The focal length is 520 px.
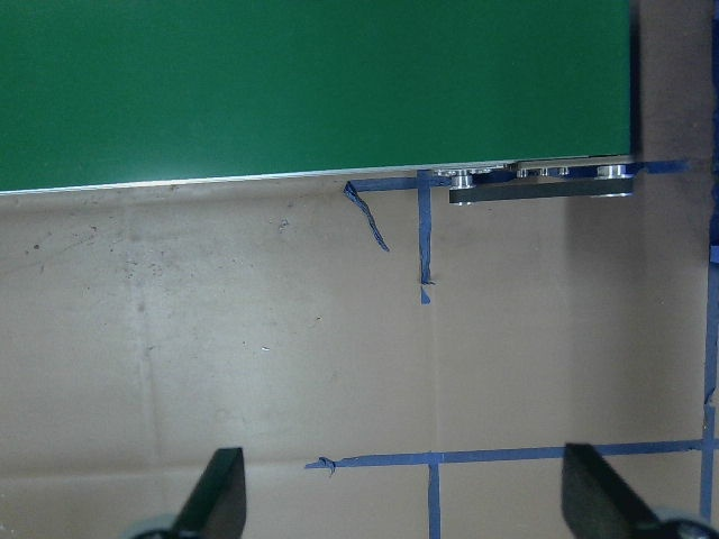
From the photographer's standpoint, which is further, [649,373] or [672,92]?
[649,373]

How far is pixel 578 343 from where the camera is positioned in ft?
1.456

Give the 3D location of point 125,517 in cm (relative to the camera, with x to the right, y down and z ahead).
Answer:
(-21.5, 22.5, 47.3)

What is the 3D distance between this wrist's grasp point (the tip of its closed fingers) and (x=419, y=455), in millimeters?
319

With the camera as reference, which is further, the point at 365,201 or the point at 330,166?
the point at 365,201

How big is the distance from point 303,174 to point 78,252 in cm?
22.4

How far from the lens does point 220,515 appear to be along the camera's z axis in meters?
0.122

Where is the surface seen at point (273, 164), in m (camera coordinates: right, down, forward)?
(-0.061, -0.072, 0.358)

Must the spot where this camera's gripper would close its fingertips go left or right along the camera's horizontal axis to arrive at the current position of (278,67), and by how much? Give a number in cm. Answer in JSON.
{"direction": "left", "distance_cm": 6.8}

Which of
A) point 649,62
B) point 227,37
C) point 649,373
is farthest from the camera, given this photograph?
point 649,373

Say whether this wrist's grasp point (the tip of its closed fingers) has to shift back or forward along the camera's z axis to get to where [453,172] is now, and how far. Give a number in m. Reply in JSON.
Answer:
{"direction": "forward", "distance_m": 0.206}

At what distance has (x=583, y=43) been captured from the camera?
13.61 inches

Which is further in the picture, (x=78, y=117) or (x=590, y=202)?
(x=590, y=202)

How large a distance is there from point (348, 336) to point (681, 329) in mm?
281

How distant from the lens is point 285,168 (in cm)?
35.8

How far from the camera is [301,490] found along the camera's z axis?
466 mm

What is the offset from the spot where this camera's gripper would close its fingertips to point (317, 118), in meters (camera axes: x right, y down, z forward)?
(-0.042, -0.161, 0.195)

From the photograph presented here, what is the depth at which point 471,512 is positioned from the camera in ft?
1.522

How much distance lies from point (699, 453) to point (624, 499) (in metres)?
0.427

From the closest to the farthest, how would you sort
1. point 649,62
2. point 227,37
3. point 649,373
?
point 227,37
point 649,62
point 649,373

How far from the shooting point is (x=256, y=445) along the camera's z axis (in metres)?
0.462

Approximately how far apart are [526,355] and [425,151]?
204mm

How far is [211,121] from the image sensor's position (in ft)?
1.173

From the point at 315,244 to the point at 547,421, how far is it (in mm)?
252

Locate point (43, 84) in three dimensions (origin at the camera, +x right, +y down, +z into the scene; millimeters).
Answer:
(-219, -127, 358)

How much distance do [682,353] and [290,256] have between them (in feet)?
1.123

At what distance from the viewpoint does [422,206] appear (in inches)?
17.04
